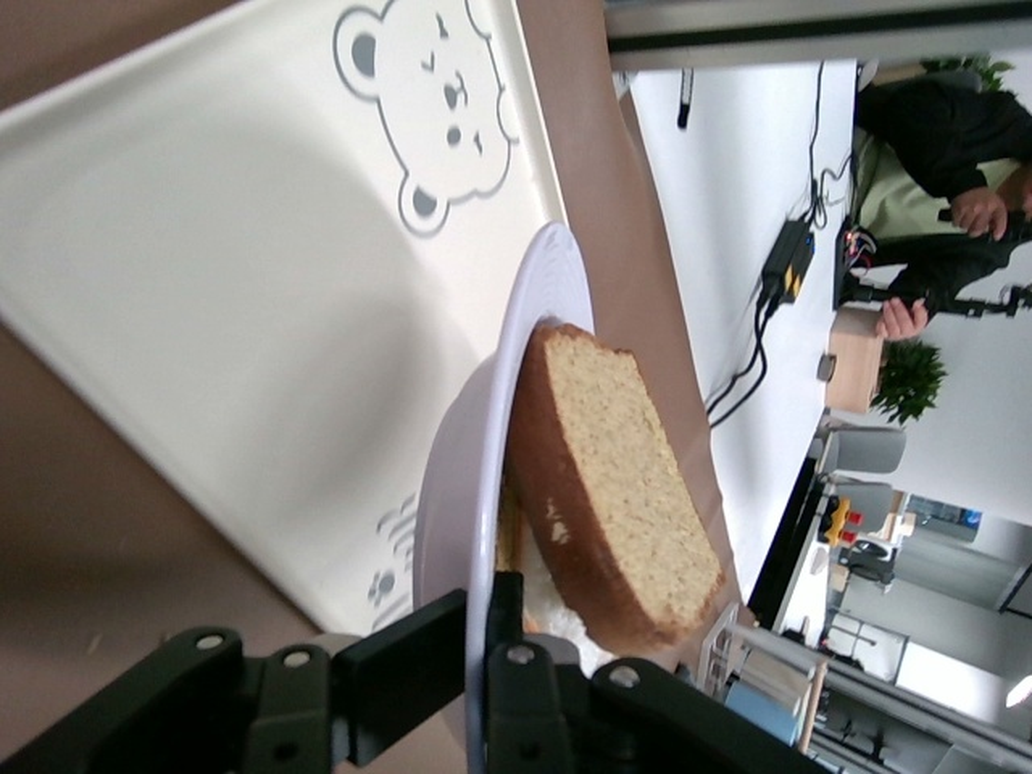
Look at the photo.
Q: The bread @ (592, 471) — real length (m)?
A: Around 0.093m
